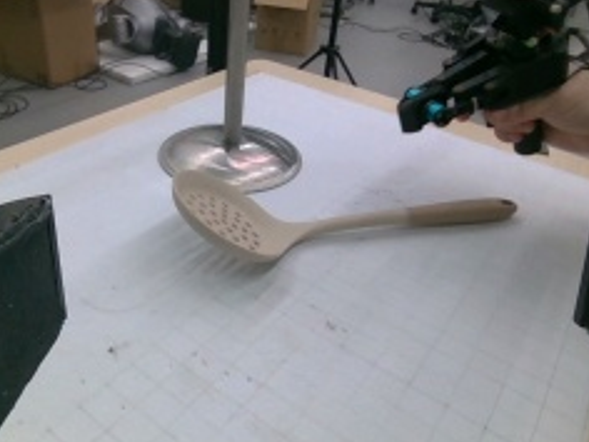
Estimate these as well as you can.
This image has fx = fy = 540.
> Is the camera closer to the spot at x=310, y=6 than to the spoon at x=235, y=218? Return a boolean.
false
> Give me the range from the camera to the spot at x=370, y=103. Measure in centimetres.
74.2 centimetres from the camera.
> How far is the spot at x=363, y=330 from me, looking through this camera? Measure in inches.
That's 15.1 inches.
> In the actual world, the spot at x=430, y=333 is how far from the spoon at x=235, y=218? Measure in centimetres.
roughly 17.0 centimetres
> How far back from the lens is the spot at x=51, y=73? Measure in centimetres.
Maybe 213.7 centimetres.
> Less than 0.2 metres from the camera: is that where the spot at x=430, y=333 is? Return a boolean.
false
